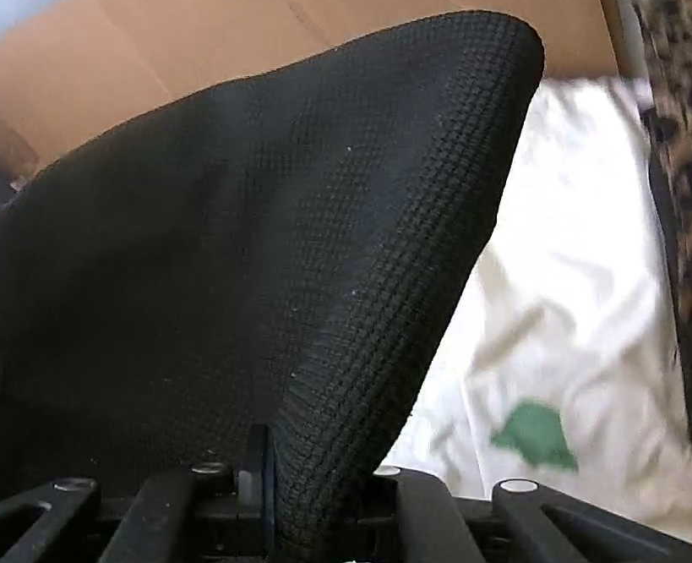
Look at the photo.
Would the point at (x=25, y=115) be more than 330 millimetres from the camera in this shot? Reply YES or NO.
YES.
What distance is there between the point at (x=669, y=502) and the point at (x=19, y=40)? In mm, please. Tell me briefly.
About 736 millimetres apart.
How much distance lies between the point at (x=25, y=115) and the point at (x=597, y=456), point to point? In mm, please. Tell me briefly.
Looks like 757 millimetres.
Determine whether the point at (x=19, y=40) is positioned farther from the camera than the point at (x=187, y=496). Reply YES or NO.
YES.
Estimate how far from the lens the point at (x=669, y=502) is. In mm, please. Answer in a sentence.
That's 278 millimetres.
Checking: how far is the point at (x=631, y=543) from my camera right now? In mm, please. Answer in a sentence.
The depth is 74 millimetres.
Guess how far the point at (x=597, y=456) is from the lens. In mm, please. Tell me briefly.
Somewhere near 309 millimetres.
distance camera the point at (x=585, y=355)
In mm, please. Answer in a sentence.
It's about 342 millimetres away.
